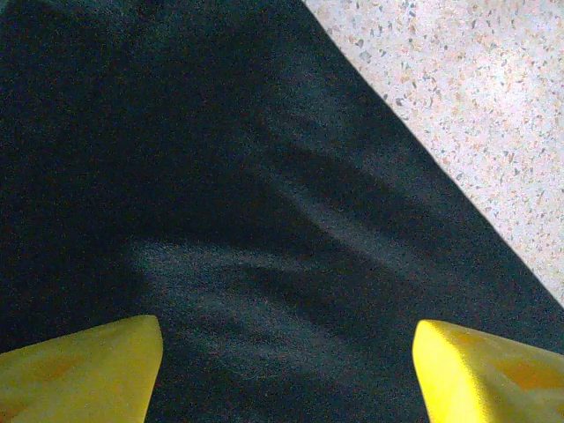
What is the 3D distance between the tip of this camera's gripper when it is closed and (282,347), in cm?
5.2

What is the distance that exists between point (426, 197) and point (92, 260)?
0.142 m

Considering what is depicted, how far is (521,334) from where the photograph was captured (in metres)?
0.217

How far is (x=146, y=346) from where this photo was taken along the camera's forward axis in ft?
0.281

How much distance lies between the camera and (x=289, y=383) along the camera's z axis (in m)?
0.145

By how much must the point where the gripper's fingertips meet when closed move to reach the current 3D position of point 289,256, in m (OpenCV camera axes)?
(0.002, -0.016, 0.042)

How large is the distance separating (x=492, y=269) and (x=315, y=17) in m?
0.164

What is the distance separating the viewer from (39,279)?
0.101 meters

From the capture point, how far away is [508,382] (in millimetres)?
61

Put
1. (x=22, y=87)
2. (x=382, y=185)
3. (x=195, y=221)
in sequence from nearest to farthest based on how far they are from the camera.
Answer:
1. (x=22, y=87)
2. (x=195, y=221)
3. (x=382, y=185)

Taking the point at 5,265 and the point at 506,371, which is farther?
the point at 5,265

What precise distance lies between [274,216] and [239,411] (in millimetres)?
80

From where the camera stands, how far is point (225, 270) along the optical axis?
0.410ft

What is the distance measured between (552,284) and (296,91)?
219 millimetres

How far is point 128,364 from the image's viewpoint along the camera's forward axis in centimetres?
7.6

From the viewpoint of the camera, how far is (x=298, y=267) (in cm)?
13.8

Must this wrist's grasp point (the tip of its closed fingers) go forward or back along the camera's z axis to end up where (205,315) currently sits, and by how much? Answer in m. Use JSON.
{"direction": "forward", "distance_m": 0.032}

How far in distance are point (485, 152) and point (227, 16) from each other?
14.2 cm

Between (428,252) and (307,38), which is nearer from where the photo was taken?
(307,38)

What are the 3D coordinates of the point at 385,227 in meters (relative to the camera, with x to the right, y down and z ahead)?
(0.046, 0.008, 0.154)

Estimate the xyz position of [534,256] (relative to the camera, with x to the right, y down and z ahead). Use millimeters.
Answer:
(157, 28, 210)

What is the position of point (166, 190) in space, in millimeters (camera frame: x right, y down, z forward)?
(-37, -7, 111)

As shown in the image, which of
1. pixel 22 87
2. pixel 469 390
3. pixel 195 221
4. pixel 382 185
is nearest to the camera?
pixel 469 390

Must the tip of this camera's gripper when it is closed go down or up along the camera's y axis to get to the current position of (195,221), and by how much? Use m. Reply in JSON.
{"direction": "up", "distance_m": 0.031}

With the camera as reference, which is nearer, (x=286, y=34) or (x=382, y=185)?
(x=286, y=34)

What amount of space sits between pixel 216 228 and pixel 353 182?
60mm

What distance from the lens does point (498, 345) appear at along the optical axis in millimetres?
73
